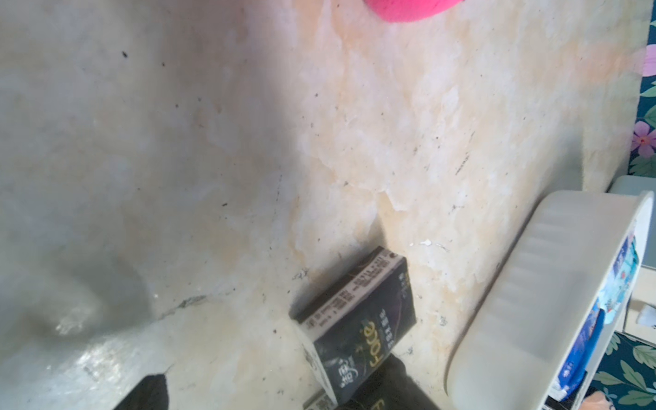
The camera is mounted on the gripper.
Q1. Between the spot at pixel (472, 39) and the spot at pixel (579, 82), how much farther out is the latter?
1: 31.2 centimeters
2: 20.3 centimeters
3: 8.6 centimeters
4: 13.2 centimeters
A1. 4

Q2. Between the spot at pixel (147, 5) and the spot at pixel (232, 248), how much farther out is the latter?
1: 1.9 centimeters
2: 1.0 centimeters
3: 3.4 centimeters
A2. 3

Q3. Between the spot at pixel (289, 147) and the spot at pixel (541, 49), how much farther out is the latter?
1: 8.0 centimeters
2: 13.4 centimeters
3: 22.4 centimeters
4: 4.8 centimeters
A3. 2

